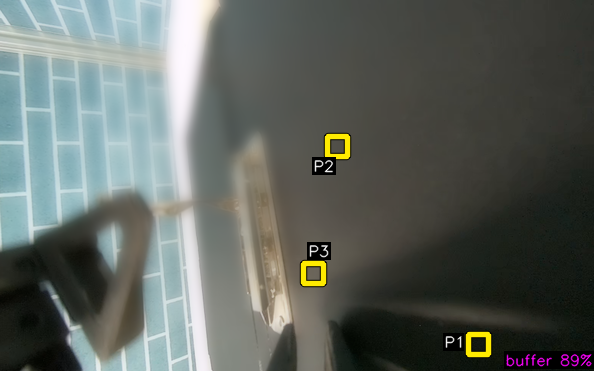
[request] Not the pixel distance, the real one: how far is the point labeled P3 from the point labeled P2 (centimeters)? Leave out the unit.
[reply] 5
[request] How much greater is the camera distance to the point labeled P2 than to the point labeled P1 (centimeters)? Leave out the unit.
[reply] 3
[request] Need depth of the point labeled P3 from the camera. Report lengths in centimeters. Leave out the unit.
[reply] 11
